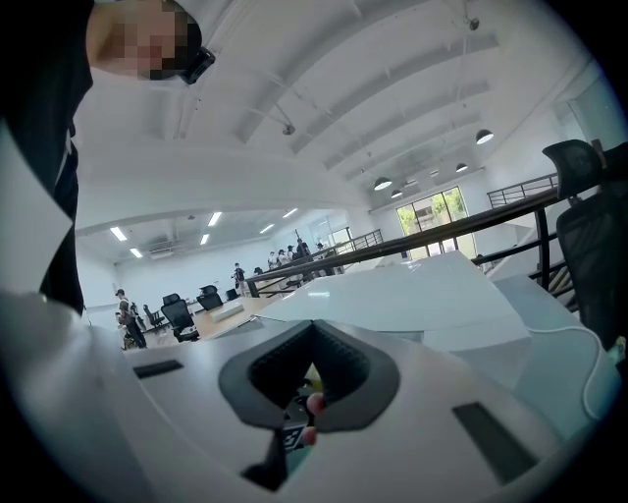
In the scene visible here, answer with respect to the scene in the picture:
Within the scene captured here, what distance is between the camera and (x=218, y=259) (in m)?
5.43

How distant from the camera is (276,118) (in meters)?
1.79

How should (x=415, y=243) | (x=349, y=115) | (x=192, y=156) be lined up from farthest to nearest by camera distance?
(x=349, y=115) → (x=192, y=156) → (x=415, y=243)

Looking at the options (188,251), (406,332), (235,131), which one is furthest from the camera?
(188,251)

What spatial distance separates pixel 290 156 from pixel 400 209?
15.502ft

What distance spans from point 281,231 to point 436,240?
5.50m

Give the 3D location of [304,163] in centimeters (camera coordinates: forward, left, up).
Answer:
(407.3, 29.7, 249.6)

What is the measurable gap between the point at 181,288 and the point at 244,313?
215.04 inches

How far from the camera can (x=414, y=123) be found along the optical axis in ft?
10.34

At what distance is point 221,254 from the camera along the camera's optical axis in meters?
5.51

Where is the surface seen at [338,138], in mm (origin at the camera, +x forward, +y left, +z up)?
(3596, -655, 3070)

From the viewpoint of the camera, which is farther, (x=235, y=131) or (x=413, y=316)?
(x=235, y=131)

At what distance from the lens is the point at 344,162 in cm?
469.1

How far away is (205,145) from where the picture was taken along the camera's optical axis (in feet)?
6.63

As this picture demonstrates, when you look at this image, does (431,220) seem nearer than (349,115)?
No

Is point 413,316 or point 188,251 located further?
point 188,251

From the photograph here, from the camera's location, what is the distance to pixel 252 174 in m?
2.74

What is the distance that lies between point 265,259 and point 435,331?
20.381ft

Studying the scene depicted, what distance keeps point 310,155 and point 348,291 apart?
4736 mm

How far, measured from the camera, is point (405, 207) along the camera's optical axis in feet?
18.00

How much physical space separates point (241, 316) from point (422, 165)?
7515 millimetres

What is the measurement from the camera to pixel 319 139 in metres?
3.45

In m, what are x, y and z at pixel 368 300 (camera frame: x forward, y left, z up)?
(0.239, -0.092, -0.090)
